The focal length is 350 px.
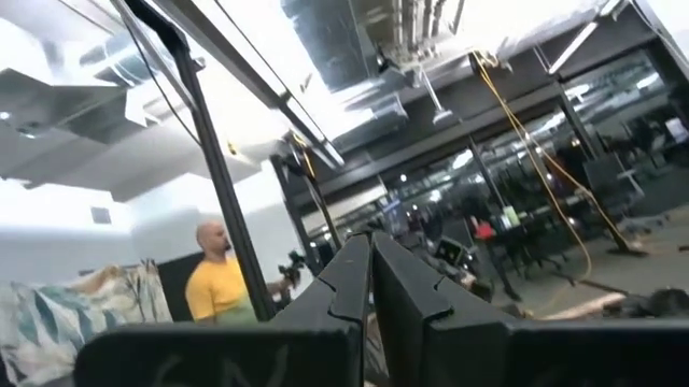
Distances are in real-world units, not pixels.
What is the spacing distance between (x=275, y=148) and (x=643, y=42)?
4.850 m

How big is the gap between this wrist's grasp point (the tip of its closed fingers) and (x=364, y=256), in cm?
2.3

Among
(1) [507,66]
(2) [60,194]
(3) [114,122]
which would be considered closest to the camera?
(3) [114,122]

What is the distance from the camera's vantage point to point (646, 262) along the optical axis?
3.479m

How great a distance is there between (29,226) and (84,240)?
453mm

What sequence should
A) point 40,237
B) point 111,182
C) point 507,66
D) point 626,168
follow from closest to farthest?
point 40,237, point 111,182, point 626,168, point 507,66

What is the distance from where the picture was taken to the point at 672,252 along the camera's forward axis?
3.477 metres

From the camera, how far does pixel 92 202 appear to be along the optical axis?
344.4 cm

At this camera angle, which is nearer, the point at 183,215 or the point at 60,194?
the point at 60,194

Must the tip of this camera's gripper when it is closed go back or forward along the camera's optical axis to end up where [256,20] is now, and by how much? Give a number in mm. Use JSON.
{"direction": "forward", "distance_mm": 2111}

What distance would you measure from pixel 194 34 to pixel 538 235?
14.810 feet

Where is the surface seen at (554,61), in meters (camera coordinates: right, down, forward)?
(2.816, -1.715, 4.598)

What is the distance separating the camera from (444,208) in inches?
186.47

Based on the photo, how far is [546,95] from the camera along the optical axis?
462.0cm

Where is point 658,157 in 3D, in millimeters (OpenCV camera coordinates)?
(3773, -401, 4137)

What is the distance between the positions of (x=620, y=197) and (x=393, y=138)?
296.6cm

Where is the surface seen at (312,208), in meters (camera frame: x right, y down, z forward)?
(-0.422, 0.239, 4.982)

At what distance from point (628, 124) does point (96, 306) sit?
5.858m

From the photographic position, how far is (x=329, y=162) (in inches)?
169.37

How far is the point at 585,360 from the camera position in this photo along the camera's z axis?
0.115 feet

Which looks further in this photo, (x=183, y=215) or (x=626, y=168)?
(x=626, y=168)

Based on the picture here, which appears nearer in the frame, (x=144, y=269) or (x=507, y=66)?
(x=144, y=269)

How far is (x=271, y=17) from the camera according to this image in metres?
2.253

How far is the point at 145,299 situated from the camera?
2.973 m

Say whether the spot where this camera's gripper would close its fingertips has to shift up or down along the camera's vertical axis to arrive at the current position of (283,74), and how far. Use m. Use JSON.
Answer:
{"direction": "up", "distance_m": 0.788}

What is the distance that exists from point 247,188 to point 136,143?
69.45 inches

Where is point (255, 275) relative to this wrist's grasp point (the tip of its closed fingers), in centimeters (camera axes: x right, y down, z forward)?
(-21.0, 17.6, 69.6)
